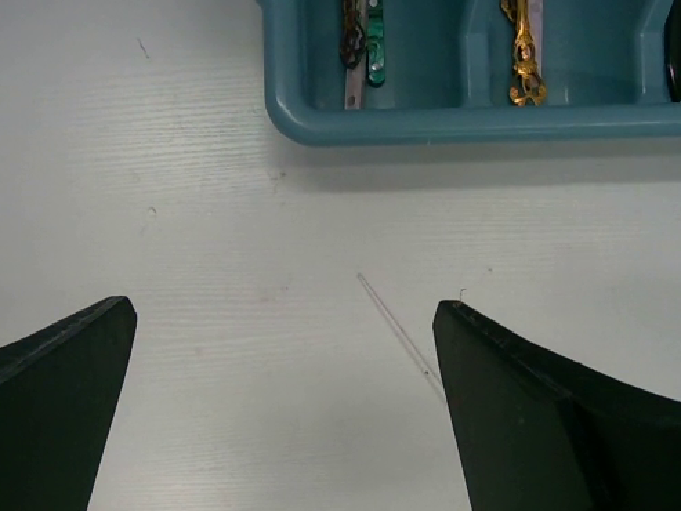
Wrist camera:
Estimate the camera's range to the spot at pixel (394, 426). Answer in a sentence.
The estimated depth of the spot at pixel (394, 426) from the camera is 402 millimeters.
Depth reading at the spot at pixel (282, 431)? Answer in a sentence.
The photo places the spot at pixel (282, 431) at a depth of 391 millimeters.
In three-dimensional space, how far apart are the spot at pixel (416, 336) and the spot at pixel (387, 134)? Answer in a sentence.
From the spot at pixel (416, 336) to the spot at pixel (387, 134) it is 163 millimeters.
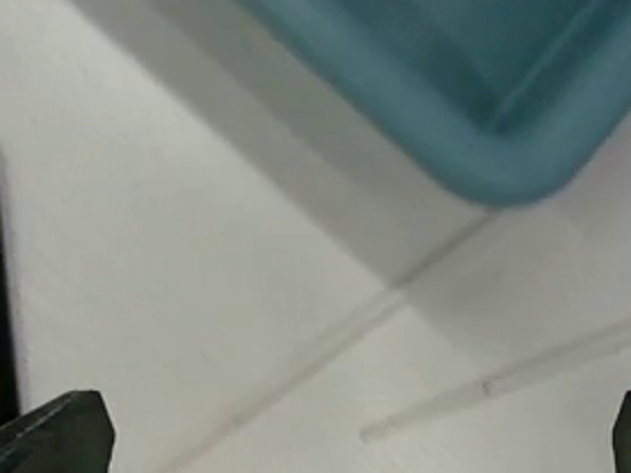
Estimate the camera's range to the spot at pixel (152, 167). Answer in a sentence.
The estimated depth of the spot at pixel (152, 167) from the camera is 330 millimeters.
Depth reading at the spot at pixel (568, 199)? Answer in a sentence.
The photo places the spot at pixel (568, 199) at a depth of 347 millimeters.
In three-dimensional space, how far apart are the spot at pixel (332, 311) and the spot at pixel (152, 167)? Answer in a sentence.
From the spot at pixel (332, 311) to the spot at pixel (152, 167) it is 84 millimeters.
